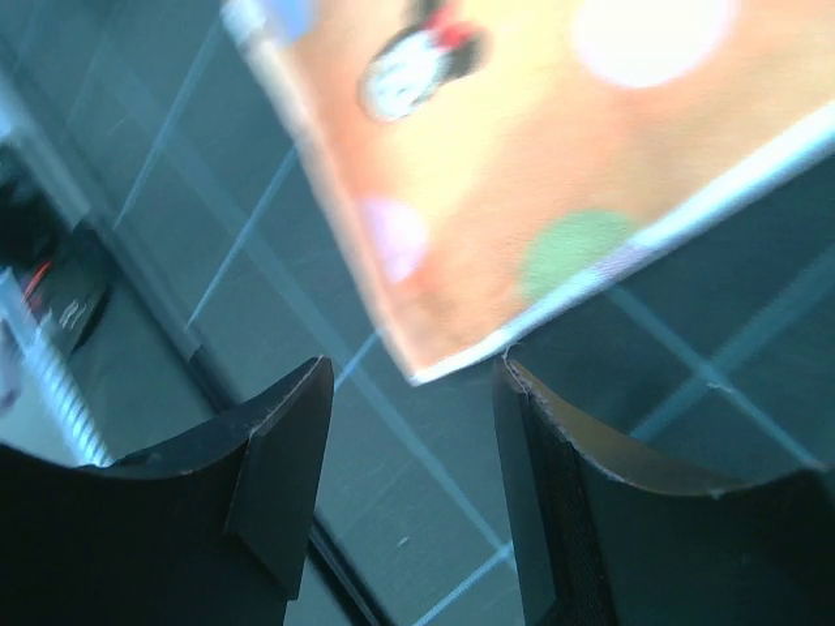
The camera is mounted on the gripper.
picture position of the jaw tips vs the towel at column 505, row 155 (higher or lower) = lower
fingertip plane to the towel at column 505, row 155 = 10 cm
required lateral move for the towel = right
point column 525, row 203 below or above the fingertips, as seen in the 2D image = above
